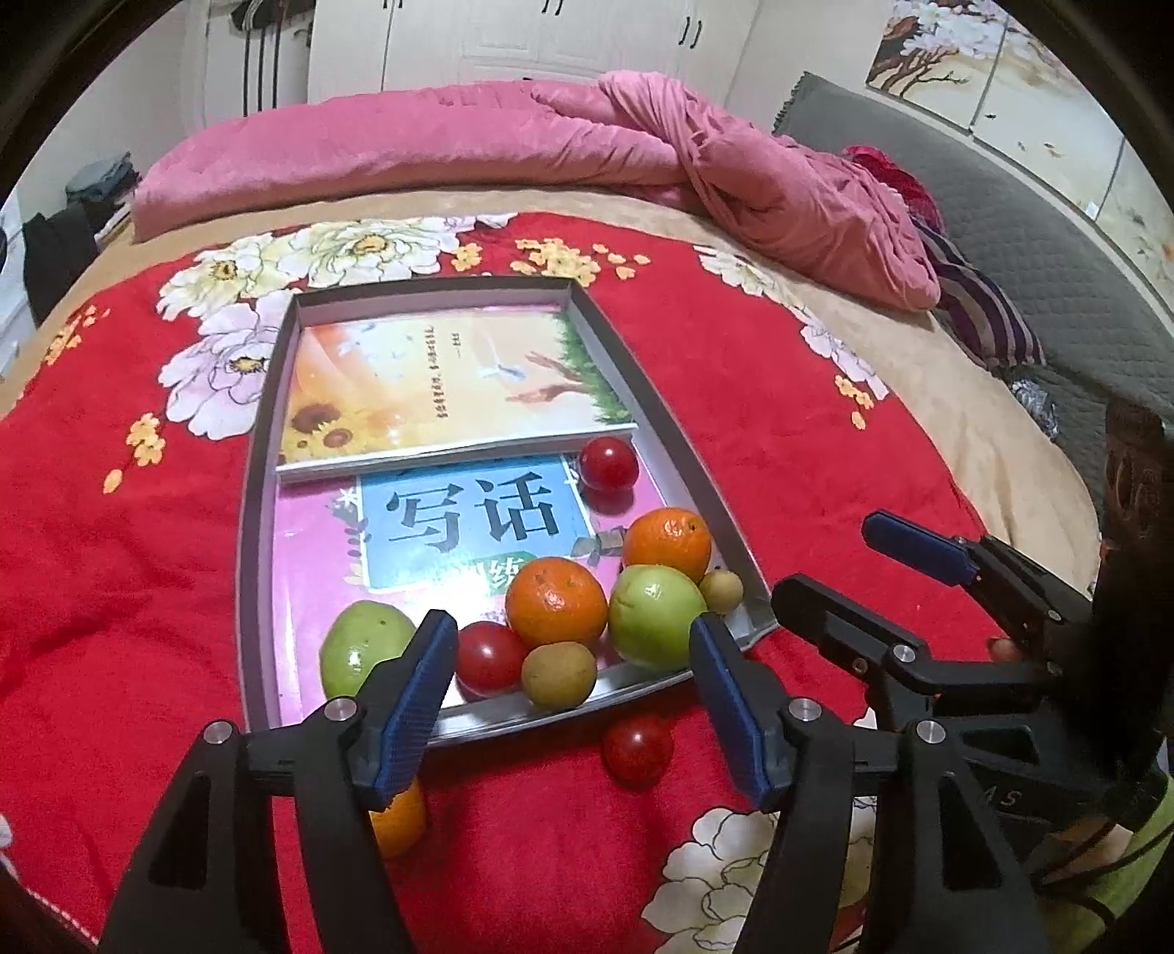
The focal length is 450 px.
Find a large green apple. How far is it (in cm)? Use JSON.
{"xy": [654, 607], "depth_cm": 16.7}
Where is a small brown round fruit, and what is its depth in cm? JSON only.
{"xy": [560, 671], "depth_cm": 15.0}
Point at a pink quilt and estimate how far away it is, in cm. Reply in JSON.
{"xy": [633, 133], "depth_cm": 58.2}
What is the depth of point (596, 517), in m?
0.238
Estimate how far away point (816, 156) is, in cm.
81.7
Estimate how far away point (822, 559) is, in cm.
25.2
